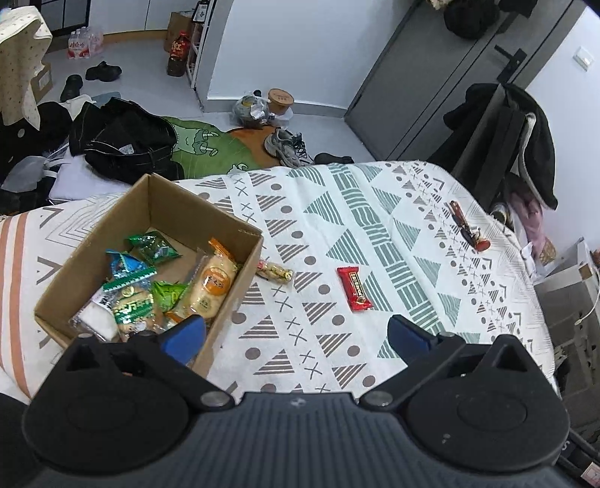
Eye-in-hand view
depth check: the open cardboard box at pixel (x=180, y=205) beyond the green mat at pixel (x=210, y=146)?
no
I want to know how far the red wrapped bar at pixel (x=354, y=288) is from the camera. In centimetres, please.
38.4 cm
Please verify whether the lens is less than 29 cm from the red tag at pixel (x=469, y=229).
no
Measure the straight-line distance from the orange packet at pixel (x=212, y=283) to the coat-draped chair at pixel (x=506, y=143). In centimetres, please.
82.0 cm
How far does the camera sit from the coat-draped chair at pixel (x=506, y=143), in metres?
0.582 m
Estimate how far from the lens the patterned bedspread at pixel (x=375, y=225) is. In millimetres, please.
492 mm
